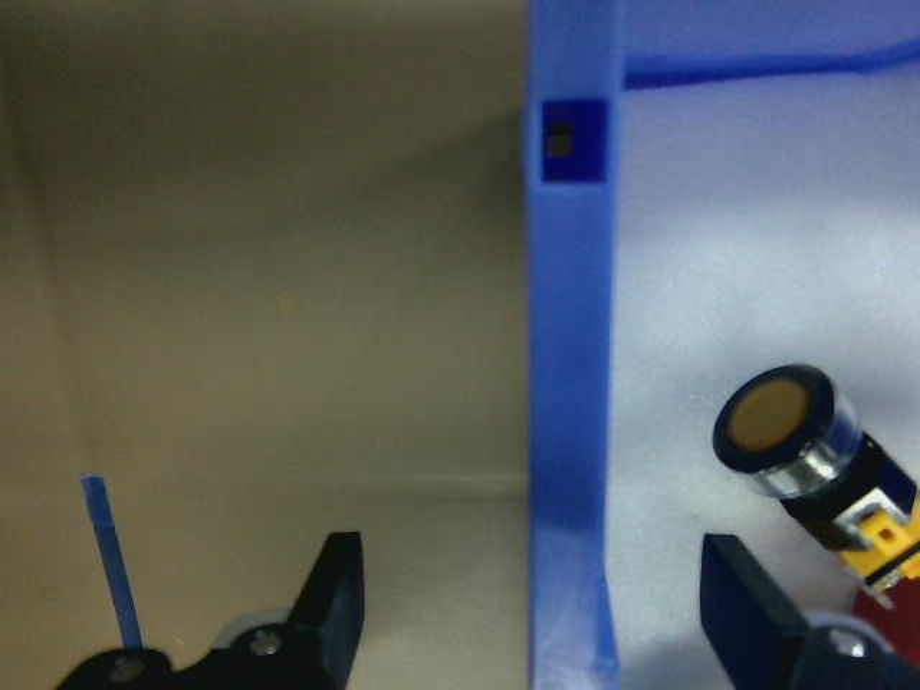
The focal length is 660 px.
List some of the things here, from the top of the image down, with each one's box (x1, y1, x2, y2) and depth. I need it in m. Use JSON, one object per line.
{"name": "blue tape strip", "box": [523, 0, 625, 690], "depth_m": 0.083}
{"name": "blue tape strip", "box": [625, 40, 920, 91], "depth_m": 0.196}
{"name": "blue tape strip", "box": [80, 476, 142, 648], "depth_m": 0.273}

